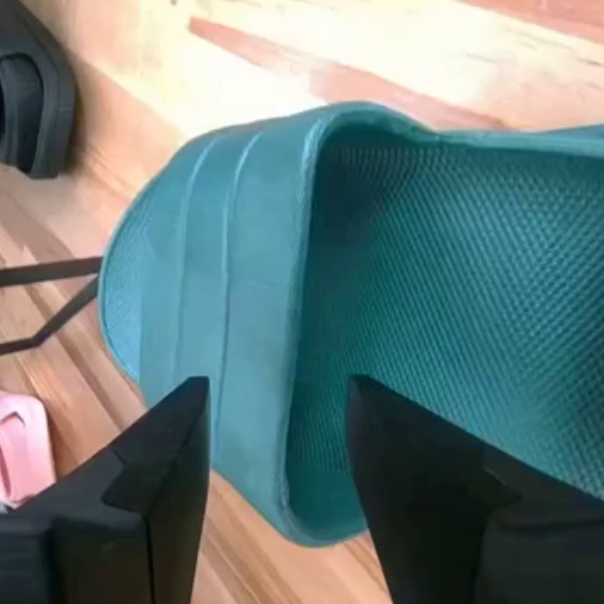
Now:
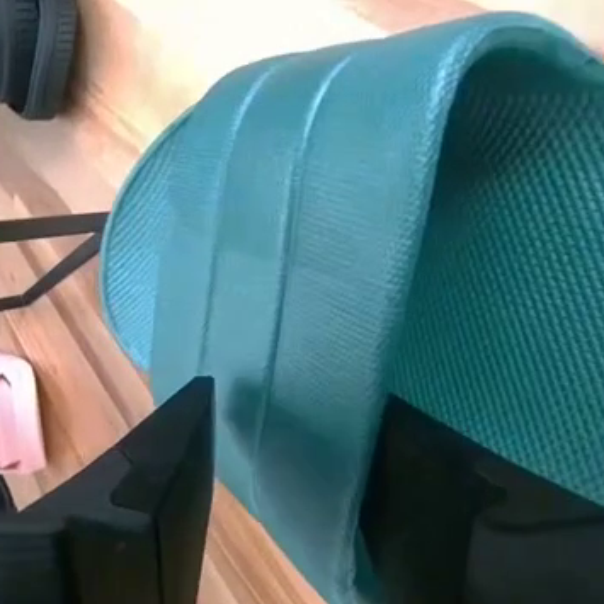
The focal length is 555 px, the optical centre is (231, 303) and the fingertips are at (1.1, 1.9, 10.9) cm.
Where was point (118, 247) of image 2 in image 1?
[113, 281]
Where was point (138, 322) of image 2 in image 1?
[130, 341]
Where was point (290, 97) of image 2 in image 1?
[226, 159]
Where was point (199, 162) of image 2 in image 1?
[169, 208]
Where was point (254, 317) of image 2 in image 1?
[211, 321]
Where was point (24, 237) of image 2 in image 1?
[33, 280]
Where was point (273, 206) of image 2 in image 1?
[218, 235]
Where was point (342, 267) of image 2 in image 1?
[262, 276]
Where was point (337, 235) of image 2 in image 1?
[257, 253]
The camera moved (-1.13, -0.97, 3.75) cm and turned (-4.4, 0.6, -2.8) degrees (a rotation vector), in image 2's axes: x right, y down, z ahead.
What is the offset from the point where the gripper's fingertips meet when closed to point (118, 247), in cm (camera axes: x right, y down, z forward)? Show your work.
In image 1: (113, 281)
Lens distortion: small
With the camera's turn undone = (113, 281) rotated by (4.4, -0.6, 2.8) degrees = (108, 232)
Disparity in y = 232 - 247 = -15 px
Pixels from centre = 232 - 303 = -71 px
Depth = (focal length * move down - pixels from centre * move ahead) / disparity = (555 * (-0.97) - (-71) * 3.75) / (-15) = (-538.35 - (-266.25)) / (-15) = -272.1 / (-15) = 18.1 cm
Right of the camera = (x - centre x) * depth / focal length = (118 - 231) * 18.1 / 555 = -3.7 cm
Down from the camera = (y - centre y) * depth / focal length = (247 - 303) * 18.1 / 555 = -1.8 cm
Offset = (right, down, depth) - fingertips = (-3.7, -1.8, 18.1) - (1.1, 1.9, 10.9) = (-4.8, -3.7, 7.2) cm
Between the fingers? no
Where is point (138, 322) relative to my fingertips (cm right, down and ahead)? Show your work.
In image 1: (130, 341)
Lens distortion: small
With the camera's turn undone = (130, 341) rotated by (4.4, -0.6, 2.8) degrees = (123, 293)
Disparity in y = 293 - 322 = -29 px
Pixels from centre = 293 - 303 = -10 px
Depth = (focal length * move down - pixels from centre * move ahead) / disparity = (555 * (-0.97) - (-10) * 3.75) / (-29) = (-538.35 - (-37.5)) / (-29) = -500.85 / (-29) = 17.3 cm
Right of the camera = (x - centre x) * depth / focal length = (138 - 231) * 17.3 / 555 = -2.9 cm
Down from the camera = (y - centre y) * depth / focal length = (322 - 303) * 17.3 / 555 = 0.6 cm
Offset = (right, down, depth) - fingertips = (-2.9, 0.6, 17.3) - (1.1, 1.9, 10.9) = (-4.0, -1.3, 6.4) cm
Between the fingers? no
